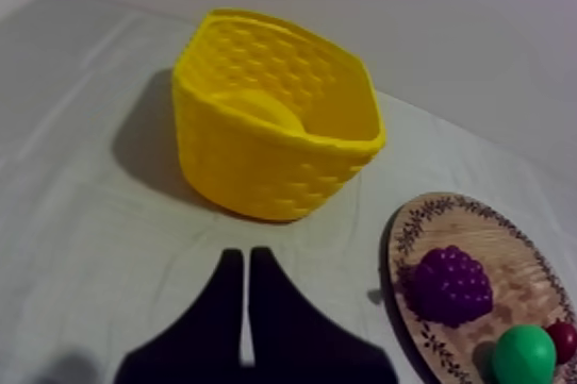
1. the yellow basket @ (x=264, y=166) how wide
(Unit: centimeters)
17.3 centimeters
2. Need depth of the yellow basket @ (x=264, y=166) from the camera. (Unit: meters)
0.326 meters
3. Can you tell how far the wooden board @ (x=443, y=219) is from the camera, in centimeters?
46.1 centimeters
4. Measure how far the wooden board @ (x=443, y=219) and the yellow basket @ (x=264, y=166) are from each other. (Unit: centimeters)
27.4 centimeters
